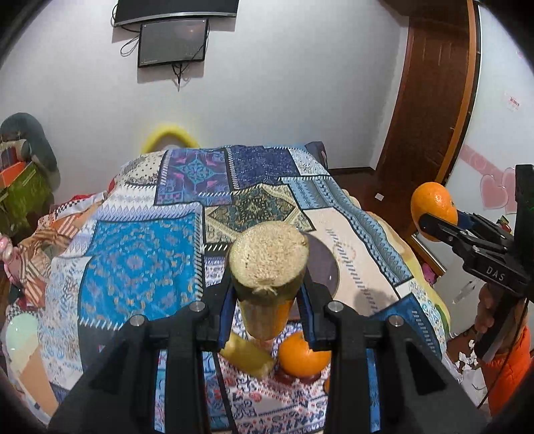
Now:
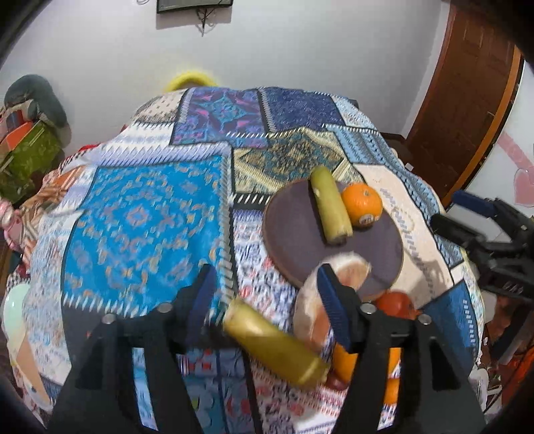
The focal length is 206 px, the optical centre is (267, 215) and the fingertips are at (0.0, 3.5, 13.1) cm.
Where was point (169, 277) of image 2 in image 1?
[160, 305]
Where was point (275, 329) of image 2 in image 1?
[238, 337]
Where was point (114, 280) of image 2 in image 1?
[120, 307]
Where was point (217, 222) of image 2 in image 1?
[192, 265]
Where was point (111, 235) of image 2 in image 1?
[117, 275]
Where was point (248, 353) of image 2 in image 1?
[218, 354]
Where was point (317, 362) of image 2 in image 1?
[271, 360]
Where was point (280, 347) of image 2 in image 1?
[246, 349]
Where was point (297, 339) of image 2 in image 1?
[254, 344]
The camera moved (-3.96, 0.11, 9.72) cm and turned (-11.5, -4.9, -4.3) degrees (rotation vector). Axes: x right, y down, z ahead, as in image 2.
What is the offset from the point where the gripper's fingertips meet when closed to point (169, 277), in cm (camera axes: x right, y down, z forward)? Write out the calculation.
Match in image 1: (160, 305)
Lens distortion: too large to triangulate
Depth ≈ 19.8 cm
Right of the camera ≈ -10.7 cm
Down from the camera ≈ 6.8 cm
Offset = (right, down, depth) − fingertips = (-10.7, 6.8, 19.8) − (0.0, 3.5, 13.1) = (-10.7, 3.3, 6.7) cm
Between the fingers? no
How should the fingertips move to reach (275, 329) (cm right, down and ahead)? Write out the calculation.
Match in image 1: (238, 337)
Lens distortion: too large to triangulate
Depth ≈ 15.8 cm
Right of the camera ≈ 0.7 cm
Down from the camera ≈ 9.8 cm
Offset = (right, down, depth) − fingertips = (0.7, 9.8, 15.8) − (0.0, 3.5, 13.1) = (0.7, 6.3, 2.7) cm
Between the fingers? no
